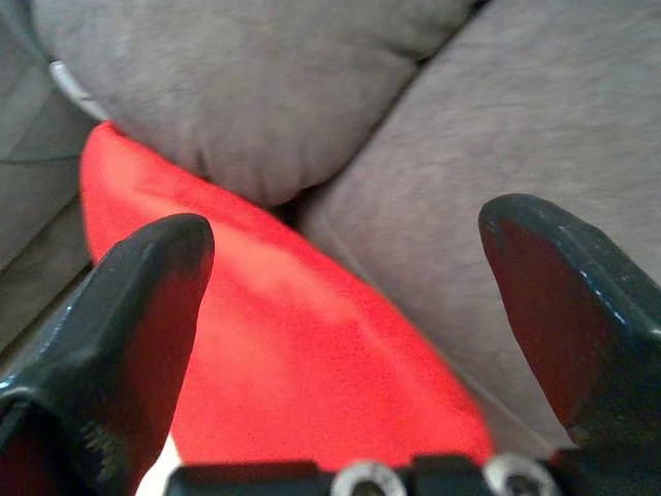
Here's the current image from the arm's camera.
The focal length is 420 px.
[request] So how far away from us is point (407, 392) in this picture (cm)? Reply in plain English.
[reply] The z-distance from the camera to point (407, 392) is 13 cm.
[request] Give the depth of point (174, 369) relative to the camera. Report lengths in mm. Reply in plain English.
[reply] From the lens, point (174, 369) is about 77 mm away.
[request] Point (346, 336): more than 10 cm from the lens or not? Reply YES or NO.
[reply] YES.
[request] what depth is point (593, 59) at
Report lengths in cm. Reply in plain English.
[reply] From the lens, point (593, 59) is about 22 cm away.
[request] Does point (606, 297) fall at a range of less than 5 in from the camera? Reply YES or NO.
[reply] YES.
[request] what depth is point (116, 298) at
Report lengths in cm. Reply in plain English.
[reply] Measured from the camera, point (116, 298) is 6 cm away.
